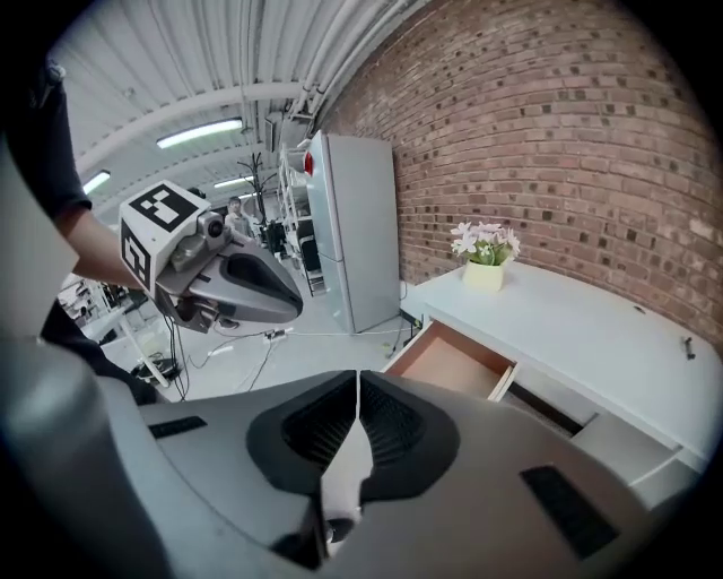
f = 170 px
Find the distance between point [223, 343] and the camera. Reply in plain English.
In camera coordinates, point [223, 343] has a depth of 154.6 centimeters.

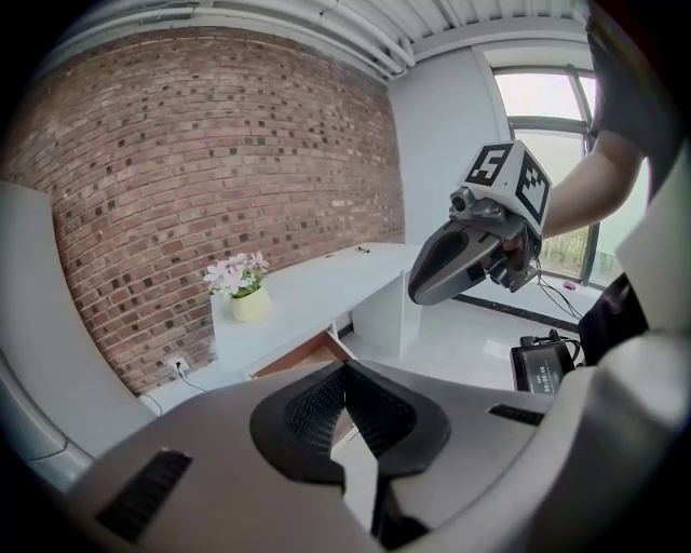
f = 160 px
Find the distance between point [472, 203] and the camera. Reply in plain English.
In camera coordinates, point [472, 203] has a depth of 14.7 centimeters.

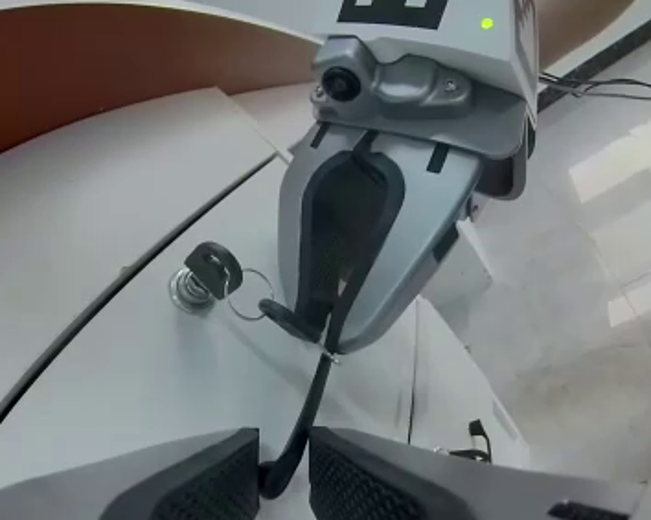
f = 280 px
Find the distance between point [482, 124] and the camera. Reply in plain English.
In camera coordinates, point [482, 124] has a depth of 10.4 centimeters.

